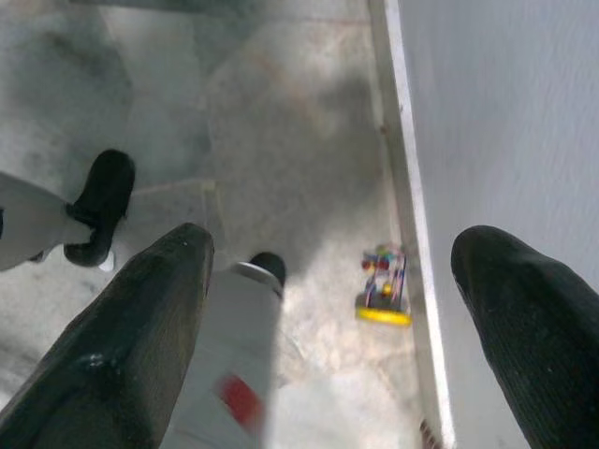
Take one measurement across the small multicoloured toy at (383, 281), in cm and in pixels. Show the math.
Real size: about 12.7 cm
Edge pixels: (383, 245), (383, 322)
Size in pixels = 322 - 245 = 77 px
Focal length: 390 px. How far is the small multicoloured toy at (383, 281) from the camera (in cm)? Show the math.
Distance from the camera = focal length * real size / size in pixels = 390 * 12.7 / 77 = 64.3 cm
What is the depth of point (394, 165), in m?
0.634
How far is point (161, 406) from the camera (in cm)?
7.0
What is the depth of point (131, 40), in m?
0.631
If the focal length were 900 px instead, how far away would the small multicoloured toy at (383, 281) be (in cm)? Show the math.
Distance from the camera = focal length * real size / size in pixels = 900 * 12.7 / 77 = 148.4 cm
